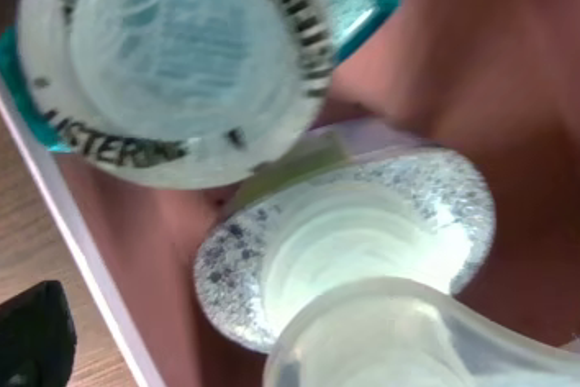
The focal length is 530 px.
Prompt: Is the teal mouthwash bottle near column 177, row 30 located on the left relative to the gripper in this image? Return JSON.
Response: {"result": true}

